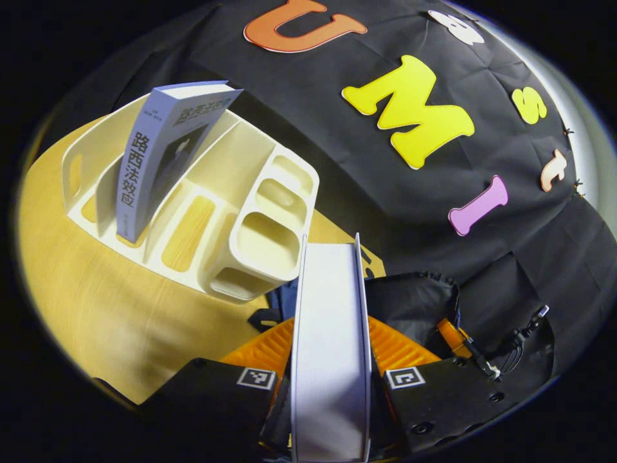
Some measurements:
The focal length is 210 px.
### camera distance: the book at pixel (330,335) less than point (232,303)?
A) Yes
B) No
A

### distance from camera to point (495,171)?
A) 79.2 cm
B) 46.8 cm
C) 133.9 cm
B

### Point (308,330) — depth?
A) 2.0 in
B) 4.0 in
B

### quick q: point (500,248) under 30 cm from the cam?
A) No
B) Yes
A

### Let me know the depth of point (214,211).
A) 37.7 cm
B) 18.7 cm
A

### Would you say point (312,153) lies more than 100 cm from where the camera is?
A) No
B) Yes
A

